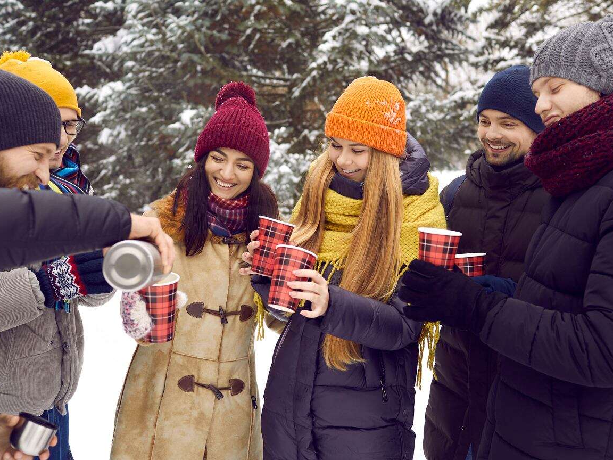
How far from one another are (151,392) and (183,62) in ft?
22.5

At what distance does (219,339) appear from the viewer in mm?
2465

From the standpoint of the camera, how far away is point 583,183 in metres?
1.62

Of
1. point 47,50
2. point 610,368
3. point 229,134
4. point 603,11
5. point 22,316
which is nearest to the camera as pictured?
point 610,368

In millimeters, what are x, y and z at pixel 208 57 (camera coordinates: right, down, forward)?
(-1469, -2598, 8368)

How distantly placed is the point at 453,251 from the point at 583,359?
1.97ft

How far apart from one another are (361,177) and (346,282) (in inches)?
20.1

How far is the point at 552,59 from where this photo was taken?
5.83 ft

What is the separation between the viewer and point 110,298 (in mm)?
2594

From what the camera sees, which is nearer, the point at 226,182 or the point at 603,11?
the point at 226,182

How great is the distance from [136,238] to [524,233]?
5.60 feet

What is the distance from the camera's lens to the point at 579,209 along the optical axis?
1586 mm

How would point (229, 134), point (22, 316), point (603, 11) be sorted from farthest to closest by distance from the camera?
1. point (603, 11)
2. point (229, 134)
3. point (22, 316)

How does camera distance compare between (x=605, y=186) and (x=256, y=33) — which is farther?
(x=256, y=33)

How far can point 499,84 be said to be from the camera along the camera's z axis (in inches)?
101

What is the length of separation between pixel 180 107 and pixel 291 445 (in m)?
7.54

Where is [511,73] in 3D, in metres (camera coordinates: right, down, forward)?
(0.98, -0.75, 2.57)

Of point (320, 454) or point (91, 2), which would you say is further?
point (91, 2)

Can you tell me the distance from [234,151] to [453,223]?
1128 mm

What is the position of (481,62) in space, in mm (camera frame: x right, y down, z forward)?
(3112, -2981, 9578)

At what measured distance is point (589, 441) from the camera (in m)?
1.52

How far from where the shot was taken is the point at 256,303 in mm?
2543

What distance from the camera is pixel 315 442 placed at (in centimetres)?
224
